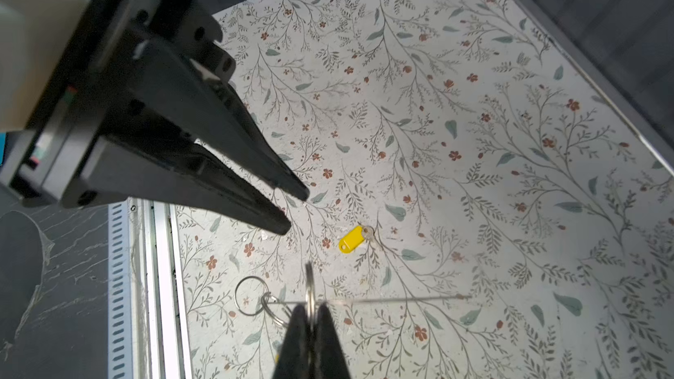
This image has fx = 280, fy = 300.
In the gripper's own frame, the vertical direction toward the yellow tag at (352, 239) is down.
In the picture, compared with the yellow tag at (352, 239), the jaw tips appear lower.
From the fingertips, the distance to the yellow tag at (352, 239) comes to 13 inches.
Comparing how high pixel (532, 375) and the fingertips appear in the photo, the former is lower.
